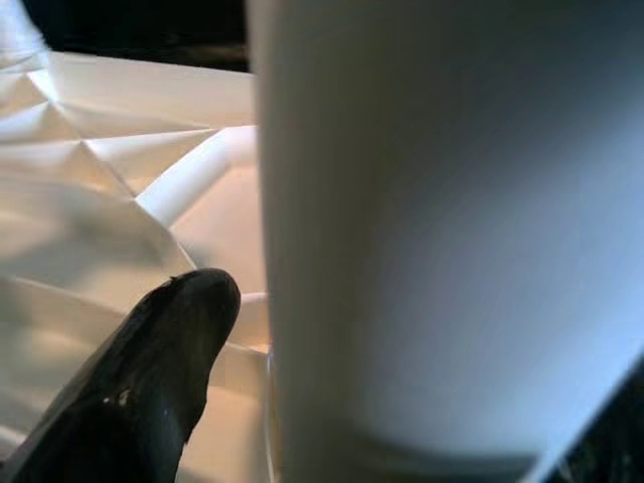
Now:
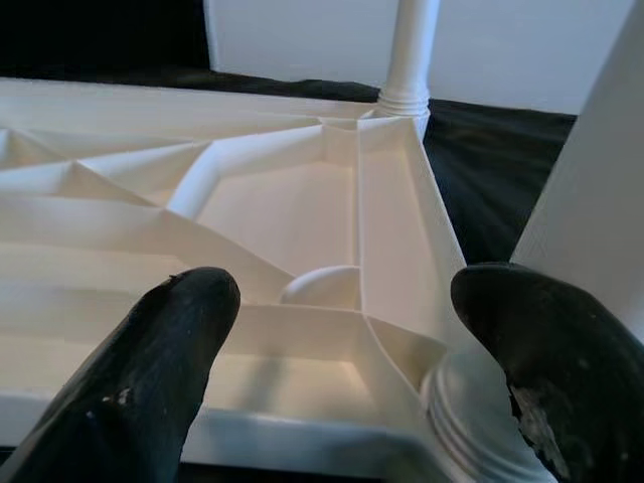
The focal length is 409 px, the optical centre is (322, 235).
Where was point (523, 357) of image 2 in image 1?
on the gripper
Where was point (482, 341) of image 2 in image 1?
on the gripper
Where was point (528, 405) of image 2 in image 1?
on the gripper
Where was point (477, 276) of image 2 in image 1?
on the gripper
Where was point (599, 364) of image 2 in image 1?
on the gripper
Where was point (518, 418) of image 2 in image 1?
on the gripper
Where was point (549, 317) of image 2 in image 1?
on the gripper
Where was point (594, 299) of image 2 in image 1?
on the gripper
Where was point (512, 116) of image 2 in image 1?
out of view
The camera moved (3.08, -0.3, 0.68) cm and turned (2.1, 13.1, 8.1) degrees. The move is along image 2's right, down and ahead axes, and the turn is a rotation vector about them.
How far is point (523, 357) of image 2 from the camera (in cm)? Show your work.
In image 1: it moves with the camera, so can't triangulate
Estimated depth ~ 7.5 cm
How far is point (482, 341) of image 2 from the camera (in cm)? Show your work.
In image 1: it moves with the camera, so can't triangulate
Estimated depth ~ 9.2 cm
